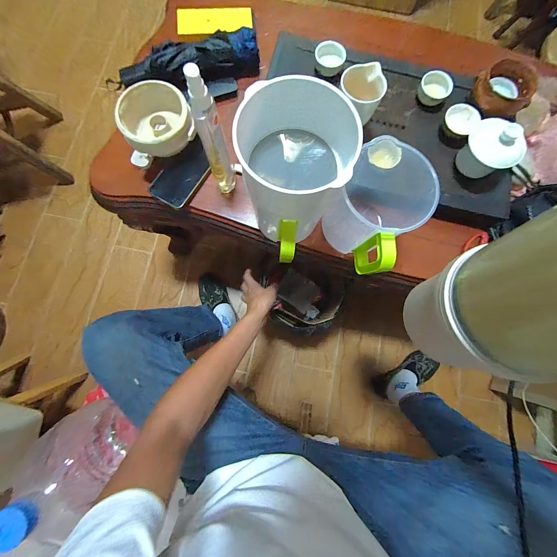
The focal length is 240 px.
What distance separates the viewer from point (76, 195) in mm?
935

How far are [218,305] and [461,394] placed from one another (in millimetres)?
873

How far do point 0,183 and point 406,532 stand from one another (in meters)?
1.575

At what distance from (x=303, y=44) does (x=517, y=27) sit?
1234 mm

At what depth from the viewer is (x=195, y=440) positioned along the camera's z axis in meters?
0.425

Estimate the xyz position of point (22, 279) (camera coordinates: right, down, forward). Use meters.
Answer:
(-0.936, 0.003, 0.879)

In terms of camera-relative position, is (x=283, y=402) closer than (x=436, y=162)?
No

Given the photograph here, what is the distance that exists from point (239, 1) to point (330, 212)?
574mm

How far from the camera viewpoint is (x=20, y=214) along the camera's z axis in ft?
2.989

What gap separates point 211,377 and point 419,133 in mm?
591

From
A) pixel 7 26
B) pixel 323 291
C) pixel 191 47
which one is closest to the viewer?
pixel 191 47

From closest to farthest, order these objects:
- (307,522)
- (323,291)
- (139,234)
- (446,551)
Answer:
(307,522) → (446,551) → (323,291) → (139,234)

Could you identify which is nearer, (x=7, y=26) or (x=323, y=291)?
(x=323, y=291)

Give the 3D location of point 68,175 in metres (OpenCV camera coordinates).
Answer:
(-0.815, -0.401, 0.933)

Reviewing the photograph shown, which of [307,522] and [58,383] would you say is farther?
[58,383]

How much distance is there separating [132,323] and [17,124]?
3.539ft

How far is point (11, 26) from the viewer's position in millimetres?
1079

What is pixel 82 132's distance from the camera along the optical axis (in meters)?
0.941

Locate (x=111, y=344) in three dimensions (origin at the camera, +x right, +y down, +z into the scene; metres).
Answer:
(-0.266, 0.106, 0.383)

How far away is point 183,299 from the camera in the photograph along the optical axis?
0.865 metres

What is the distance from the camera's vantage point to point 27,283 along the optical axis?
0.873 meters

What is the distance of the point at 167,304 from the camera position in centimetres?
87.4

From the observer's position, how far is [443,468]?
0.440m
